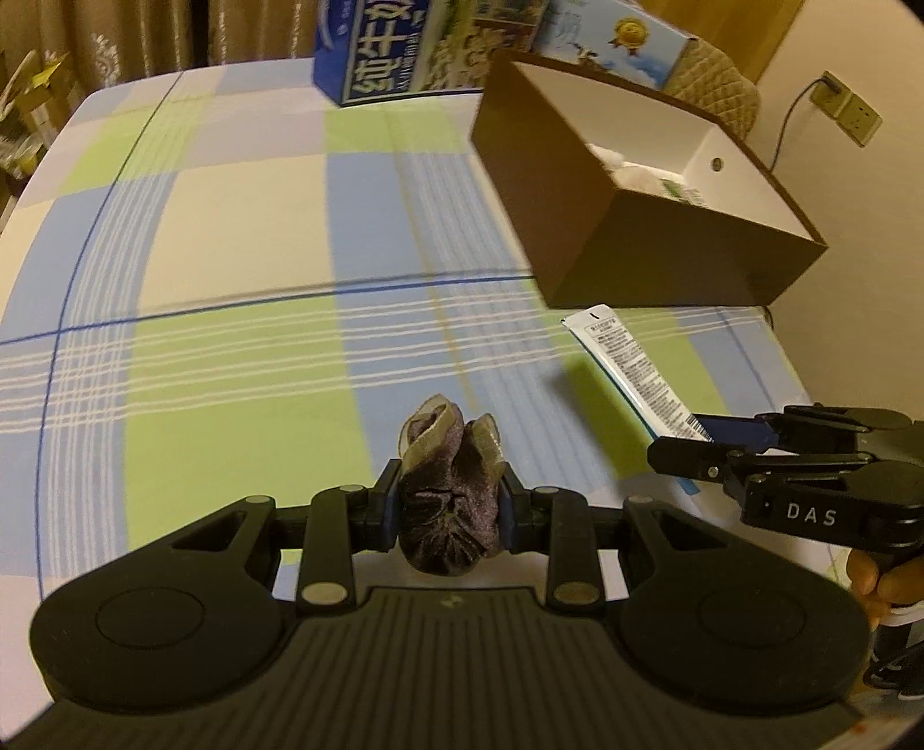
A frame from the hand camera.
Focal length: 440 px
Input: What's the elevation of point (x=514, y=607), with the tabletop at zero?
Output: approx. 6.6 in
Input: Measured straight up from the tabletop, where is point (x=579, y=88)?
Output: approx. 3.6 in
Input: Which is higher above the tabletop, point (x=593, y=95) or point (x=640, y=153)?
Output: point (x=593, y=95)
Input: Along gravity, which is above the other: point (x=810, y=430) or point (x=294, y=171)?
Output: point (x=810, y=430)
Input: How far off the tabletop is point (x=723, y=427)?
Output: approx. 3.2 in
